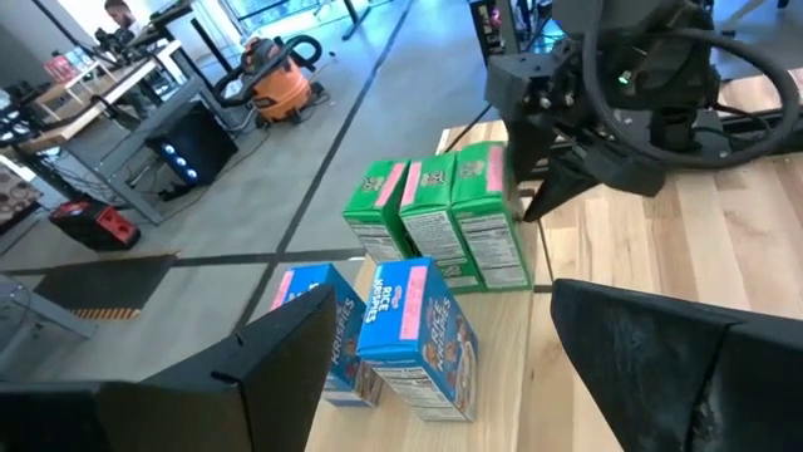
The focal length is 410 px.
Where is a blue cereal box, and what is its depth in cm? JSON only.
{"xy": [417, 345], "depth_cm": 24.5}
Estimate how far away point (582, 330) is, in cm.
9.0
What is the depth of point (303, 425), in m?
0.082
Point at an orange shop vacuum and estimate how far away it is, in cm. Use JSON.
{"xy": [280, 92], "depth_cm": 312.9}
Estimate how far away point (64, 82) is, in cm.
266.5
